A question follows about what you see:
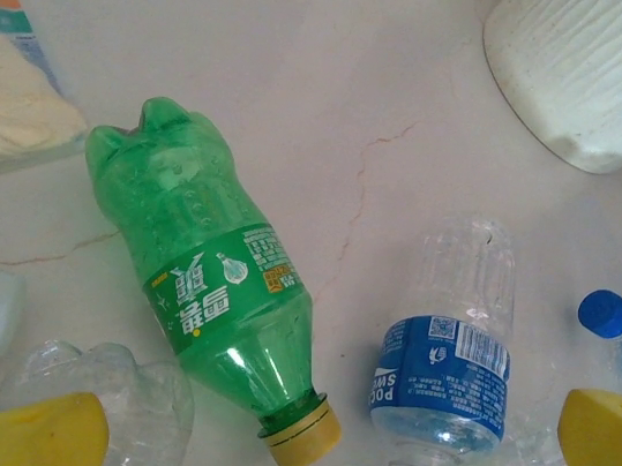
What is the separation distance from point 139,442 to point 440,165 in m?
0.28

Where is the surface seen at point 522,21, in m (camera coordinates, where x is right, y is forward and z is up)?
(0.194, 0.413, 0.194)

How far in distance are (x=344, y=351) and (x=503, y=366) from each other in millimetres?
81

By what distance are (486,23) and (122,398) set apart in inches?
19.46

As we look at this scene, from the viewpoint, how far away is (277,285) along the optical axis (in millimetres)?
175

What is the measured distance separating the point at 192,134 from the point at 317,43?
0.623 feet

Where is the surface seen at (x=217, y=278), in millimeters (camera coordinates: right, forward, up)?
(-34, 167, -17)

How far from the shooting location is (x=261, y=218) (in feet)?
0.63

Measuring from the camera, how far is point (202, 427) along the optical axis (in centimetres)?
19.8

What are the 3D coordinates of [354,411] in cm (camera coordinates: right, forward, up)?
(2.3, 23.2, -9.3)

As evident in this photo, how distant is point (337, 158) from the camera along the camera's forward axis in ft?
0.99

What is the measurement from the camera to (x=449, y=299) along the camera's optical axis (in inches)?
8.75

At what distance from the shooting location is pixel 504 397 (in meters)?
0.20

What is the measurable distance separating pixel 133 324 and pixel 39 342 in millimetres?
36

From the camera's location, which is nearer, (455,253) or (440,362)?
(440,362)

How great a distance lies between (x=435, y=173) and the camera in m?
0.34

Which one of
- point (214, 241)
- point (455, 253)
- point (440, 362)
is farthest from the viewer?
point (455, 253)

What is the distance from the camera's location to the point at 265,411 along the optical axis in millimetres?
177

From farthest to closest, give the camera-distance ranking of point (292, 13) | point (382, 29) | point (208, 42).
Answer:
point (382, 29) > point (292, 13) > point (208, 42)

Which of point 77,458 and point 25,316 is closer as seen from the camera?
point 77,458

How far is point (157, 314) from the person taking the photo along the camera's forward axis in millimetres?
178

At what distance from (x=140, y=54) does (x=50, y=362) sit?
0.19m

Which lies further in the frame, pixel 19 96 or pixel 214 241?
pixel 19 96
